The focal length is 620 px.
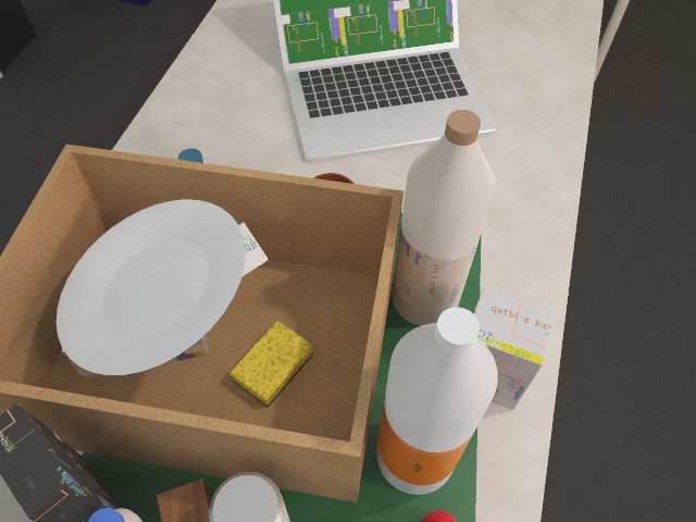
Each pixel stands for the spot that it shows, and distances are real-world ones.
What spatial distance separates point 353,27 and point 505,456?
718mm

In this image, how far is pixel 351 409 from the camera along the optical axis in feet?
2.382

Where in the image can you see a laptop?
(374, 74)

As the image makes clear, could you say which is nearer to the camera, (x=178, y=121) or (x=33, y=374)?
(x=33, y=374)

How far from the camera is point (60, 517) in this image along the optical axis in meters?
0.529

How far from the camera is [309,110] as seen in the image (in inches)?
39.03

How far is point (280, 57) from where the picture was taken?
1082 mm

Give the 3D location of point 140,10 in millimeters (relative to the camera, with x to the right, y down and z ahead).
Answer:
(-716, -866, 2142)

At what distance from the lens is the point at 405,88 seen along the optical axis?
1021mm

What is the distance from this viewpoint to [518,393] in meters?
0.691

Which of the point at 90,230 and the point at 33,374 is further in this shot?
the point at 90,230

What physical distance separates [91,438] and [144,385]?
10.7 cm

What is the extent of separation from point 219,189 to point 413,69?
1.559 ft

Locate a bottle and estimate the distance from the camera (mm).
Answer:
[434, 400], 474 mm

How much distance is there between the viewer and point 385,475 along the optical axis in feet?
2.229

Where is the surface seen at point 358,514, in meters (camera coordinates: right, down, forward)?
(0.011, 0.272, 0.664)

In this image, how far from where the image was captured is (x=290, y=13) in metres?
1.013

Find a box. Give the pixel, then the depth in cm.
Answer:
(513, 342), 63.8 cm

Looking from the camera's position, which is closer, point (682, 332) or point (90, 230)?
point (90, 230)

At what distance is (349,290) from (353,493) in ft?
0.875

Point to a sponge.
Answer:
(272, 363)
